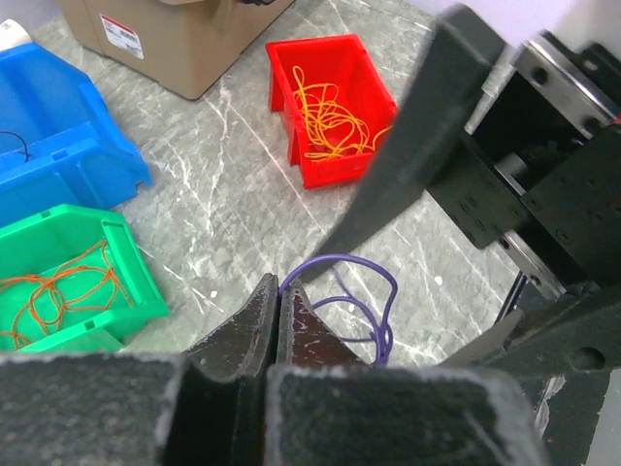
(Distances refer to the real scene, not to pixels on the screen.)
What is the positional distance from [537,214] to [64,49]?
63.2cm

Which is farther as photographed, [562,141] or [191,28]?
[191,28]

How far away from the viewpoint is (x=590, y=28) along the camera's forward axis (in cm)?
11.3

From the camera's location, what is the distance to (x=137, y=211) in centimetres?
45.8

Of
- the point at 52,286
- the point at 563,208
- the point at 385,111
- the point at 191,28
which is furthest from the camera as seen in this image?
the point at 385,111

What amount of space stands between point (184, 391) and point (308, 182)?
0.437 metres

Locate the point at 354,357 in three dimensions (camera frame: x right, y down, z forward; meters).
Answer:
(0.008, 0.023, 0.079)

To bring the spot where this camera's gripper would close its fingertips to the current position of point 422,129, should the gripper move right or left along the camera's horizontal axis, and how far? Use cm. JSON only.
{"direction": "right", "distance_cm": 4.6}

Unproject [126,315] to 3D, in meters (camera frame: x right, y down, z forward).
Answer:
(-0.150, 0.067, 0.337)

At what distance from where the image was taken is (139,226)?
450mm

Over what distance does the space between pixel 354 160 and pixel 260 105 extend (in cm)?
16.6

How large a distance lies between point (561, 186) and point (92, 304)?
1.323 feet

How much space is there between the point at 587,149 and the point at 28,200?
0.407 m

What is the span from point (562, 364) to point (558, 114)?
80 mm

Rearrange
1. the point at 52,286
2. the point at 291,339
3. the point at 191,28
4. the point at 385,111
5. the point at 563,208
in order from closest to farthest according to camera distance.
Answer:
the point at 291,339, the point at 563,208, the point at 52,286, the point at 191,28, the point at 385,111

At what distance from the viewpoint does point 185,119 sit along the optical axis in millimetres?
527

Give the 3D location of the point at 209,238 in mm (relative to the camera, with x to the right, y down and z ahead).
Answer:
(-111, 6, 454)

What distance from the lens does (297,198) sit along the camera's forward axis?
0.493 metres

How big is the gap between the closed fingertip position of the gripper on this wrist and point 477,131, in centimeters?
9.3

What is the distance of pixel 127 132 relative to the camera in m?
0.507

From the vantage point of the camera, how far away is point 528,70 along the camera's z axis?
0.413 ft

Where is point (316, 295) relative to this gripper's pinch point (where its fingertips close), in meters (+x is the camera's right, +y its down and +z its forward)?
(0.016, 0.047, 0.290)

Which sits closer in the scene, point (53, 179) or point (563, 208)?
point (563, 208)

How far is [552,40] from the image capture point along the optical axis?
12.1 cm

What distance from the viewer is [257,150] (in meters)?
0.519

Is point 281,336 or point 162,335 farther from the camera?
point 162,335

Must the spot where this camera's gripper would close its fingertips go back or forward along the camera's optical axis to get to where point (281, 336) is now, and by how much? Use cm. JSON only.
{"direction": "back", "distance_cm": 5.6}
